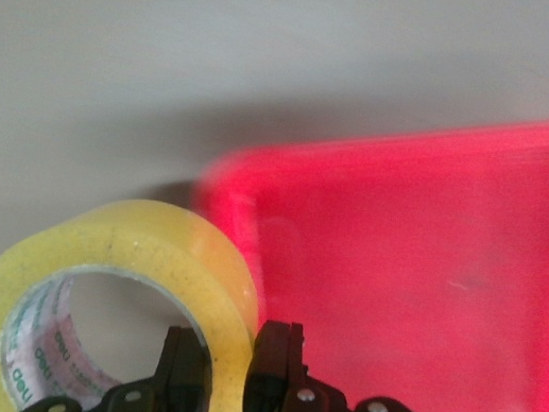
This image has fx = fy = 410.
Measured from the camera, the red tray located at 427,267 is 11.1 in away.
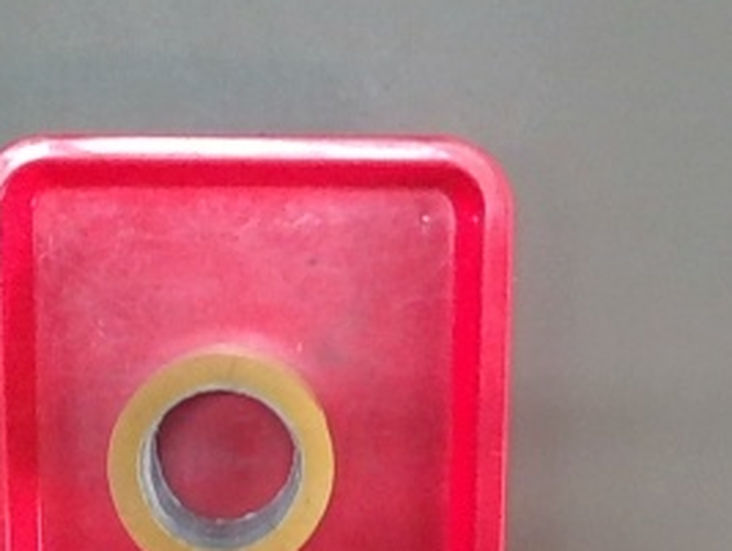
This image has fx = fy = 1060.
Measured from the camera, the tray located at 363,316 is 21.8 in away.
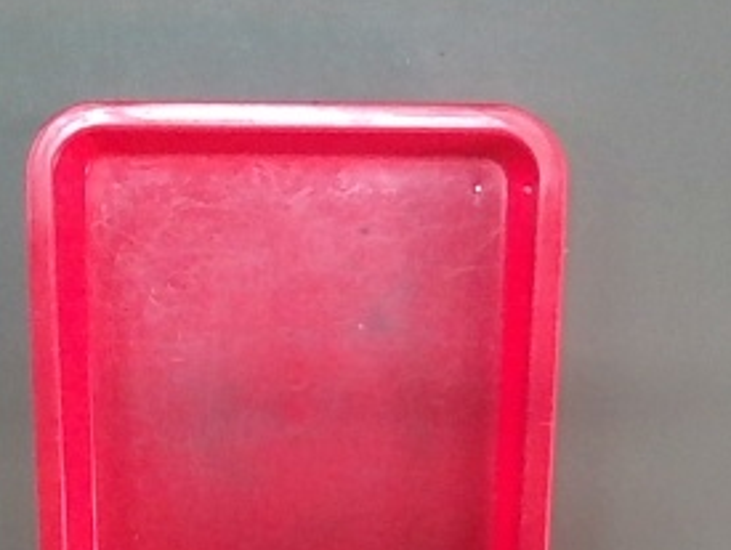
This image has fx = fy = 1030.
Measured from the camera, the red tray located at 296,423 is 21.4 in away.
